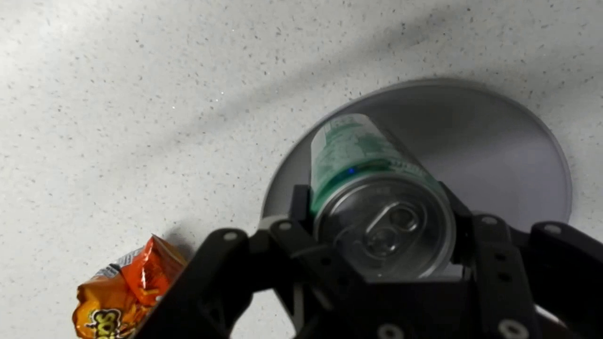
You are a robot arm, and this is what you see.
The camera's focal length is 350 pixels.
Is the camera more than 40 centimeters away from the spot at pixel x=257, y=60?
No.
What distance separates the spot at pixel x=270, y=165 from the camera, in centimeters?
28.8
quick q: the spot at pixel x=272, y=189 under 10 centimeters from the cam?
No.
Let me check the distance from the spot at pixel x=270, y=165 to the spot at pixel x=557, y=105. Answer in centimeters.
23.0
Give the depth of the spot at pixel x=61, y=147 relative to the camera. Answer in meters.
0.280
